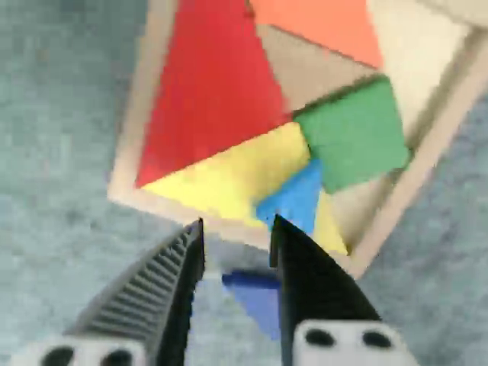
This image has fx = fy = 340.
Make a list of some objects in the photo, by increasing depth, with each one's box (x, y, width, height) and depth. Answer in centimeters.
orange block: [250, 0, 132, 69]; 11.7 cm
red triangle block: [136, 0, 151, 187]; 12.7 cm
wooden puzzle tray: [108, 0, 380, 278]; 13.0 cm
green square block: [294, 77, 115, 116]; 13.2 cm
blue triangle block: [256, 159, 66, 76]; 13.7 cm
yellow triangle block: [143, 122, 202, 130]; 14.4 cm
blue triangle block: [222, 271, 59, 69]; 16.8 cm

